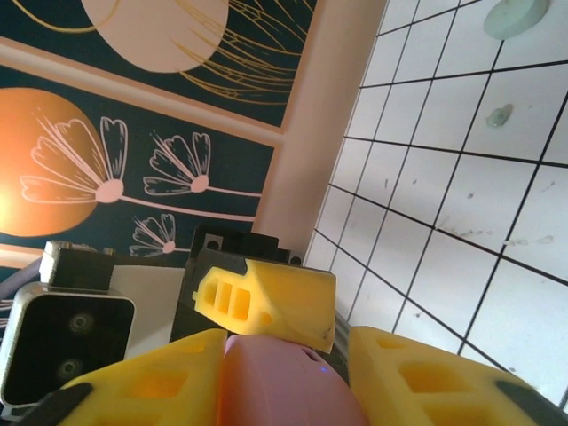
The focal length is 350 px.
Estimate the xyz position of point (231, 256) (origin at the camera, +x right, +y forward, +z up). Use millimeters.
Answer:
(-19, 130, -15)

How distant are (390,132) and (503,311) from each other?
0.329 meters

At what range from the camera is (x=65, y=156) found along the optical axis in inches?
24.79

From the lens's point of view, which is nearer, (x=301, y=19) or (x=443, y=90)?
(x=443, y=90)

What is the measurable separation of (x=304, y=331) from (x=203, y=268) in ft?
0.191

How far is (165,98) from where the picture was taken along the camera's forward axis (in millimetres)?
663

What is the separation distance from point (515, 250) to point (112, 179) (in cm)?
65.2

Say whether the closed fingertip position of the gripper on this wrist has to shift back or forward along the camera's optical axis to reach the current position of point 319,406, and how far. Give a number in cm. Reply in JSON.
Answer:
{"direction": "back", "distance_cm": 2.6}

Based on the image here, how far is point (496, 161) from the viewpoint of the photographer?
38.8cm

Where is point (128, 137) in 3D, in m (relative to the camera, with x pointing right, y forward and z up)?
(-0.293, 0.657, 0.150)

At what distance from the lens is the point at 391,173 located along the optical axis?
1.811 feet

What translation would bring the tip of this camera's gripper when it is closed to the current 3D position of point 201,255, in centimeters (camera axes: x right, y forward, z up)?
(-3.6, 5.4, 1.8)

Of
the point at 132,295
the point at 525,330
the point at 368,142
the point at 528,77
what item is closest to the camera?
the point at 132,295

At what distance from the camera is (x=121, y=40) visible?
61.5cm

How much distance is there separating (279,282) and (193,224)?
2.140ft

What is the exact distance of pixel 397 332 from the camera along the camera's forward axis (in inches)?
18.58

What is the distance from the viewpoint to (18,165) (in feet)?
1.998

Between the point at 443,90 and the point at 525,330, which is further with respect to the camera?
the point at 443,90

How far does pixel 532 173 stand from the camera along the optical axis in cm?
34.9

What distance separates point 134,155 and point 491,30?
59.8cm

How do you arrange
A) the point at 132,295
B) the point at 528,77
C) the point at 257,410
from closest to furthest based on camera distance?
the point at 257,410 → the point at 132,295 → the point at 528,77

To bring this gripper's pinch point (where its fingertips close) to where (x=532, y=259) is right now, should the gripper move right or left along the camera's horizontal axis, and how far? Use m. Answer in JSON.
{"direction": "right", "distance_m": 0.236}

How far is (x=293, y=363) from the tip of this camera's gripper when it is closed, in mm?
12

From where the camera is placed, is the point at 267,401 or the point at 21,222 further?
the point at 21,222

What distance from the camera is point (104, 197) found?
66.9cm

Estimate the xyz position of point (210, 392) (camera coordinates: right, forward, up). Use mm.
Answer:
(-14, 69, -35)

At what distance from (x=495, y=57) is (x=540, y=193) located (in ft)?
0.608
